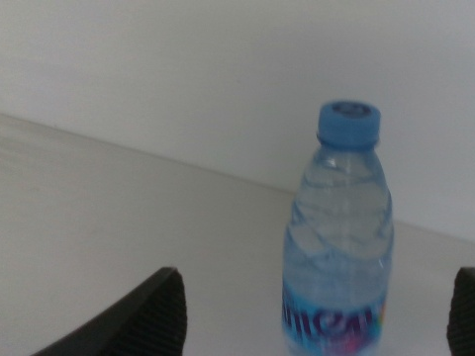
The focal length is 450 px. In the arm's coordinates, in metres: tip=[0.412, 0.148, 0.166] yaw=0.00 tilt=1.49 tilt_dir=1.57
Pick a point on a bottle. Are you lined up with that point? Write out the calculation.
Bottle: at (352, 257)
Spot straight below the gripper: below the picture
Gap right in the picture ≈ 0.025 m
Gap up in the picture ≈ 0.110 m
Picture right, in the arm's axes = (cos(yaw), sin(yaw)) = (cos(0.00), sin(0.00)) = (1.000, 0.000)
Picture up, in the arm's axes = (-sin(yaw), cos(yaw)) = (0.000, 1.000)
Move = gap right × picture right + gap up × picture up = 0.025 × (1.000, 0.000) + 0.110 × (0.000, 1.000) = (0.025, 0.110) m
Target = tip + move = (0.412, 0.148) + (0.025, 0.110) = (0.437, 0.258) m
Length of the move = √(0.025² + 0.110²) = 0.113 m
Lined up (within 0.02 m)? 0.113 ≥ 0.02, so no
